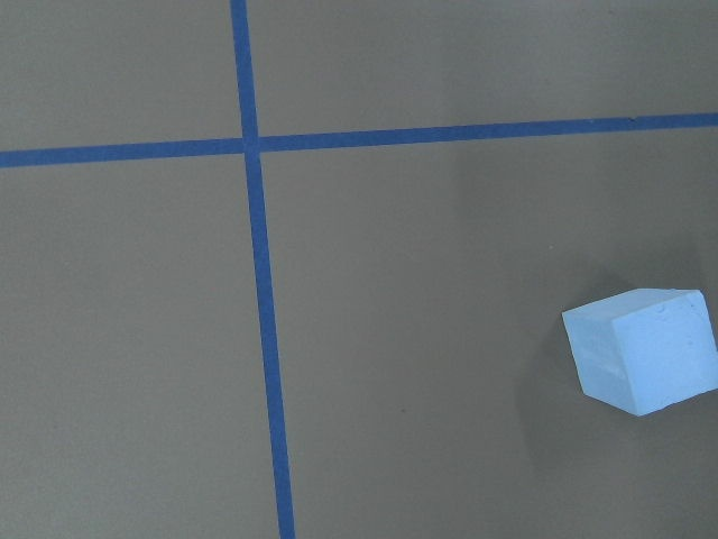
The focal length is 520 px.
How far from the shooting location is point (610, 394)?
32.9 cm

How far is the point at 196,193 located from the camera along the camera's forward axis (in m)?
0.333

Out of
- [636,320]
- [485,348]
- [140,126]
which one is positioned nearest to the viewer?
[636,320]

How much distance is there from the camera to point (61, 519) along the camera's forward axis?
1.062 feet

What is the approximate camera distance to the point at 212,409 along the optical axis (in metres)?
0.335

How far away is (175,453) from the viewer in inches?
13.09

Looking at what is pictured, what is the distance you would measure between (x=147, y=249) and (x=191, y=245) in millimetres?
27

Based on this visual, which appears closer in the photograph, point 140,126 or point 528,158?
point 140,126

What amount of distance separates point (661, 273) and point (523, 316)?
10.9 cm

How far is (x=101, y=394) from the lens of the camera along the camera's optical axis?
32.7cm

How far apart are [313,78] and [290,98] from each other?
0.068 ft

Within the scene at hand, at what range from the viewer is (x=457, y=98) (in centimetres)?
35.5

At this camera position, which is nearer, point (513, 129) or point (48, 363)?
point (48, 363)

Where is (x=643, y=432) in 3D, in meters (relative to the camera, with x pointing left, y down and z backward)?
(-0.205, 0.116, -0.374)

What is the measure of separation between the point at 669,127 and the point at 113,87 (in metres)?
0.381

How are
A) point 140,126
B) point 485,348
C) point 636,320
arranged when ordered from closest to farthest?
point 636,320 < point 140,126 < point 485,348

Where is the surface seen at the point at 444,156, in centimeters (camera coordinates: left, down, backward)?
(-5.8, -7.8, -35.4)

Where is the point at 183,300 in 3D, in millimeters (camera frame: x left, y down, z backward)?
(112, 18, -333)

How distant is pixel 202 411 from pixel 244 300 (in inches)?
2.99

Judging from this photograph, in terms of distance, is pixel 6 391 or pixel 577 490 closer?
pixel 6 391

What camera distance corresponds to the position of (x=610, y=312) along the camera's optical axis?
0.324m

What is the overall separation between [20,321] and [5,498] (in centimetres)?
11.0

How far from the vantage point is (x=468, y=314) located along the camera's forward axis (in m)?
0.357
